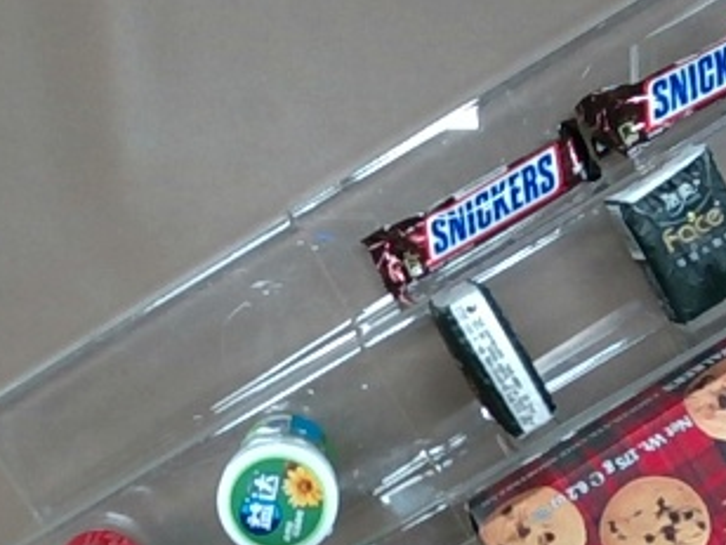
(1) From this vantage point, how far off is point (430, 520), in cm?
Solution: Roughly 49.0 centimeters.
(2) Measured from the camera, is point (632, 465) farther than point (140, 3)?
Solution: No.
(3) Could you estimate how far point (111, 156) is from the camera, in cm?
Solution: Roughly 57.8 centimeters.
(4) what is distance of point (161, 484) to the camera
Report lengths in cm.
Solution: Roughly 56.4 centimeters.
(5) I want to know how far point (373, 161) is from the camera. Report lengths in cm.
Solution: Roughly 58.1 centimeters.
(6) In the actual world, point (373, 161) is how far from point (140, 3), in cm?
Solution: Roughly 16.7 centimeters.
